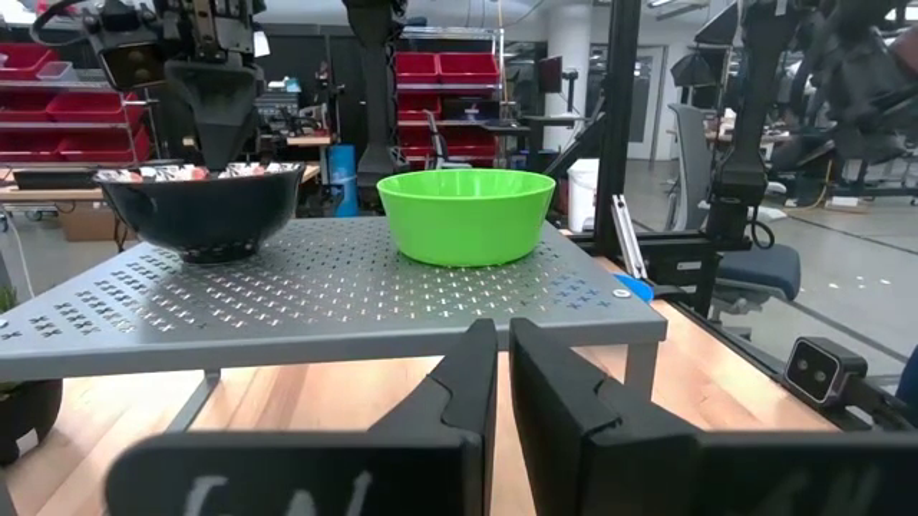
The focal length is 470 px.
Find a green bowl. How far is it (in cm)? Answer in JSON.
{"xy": [466, 215], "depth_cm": 26.5}
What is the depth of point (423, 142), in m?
4.237
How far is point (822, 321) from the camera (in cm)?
227.2
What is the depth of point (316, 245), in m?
0.332
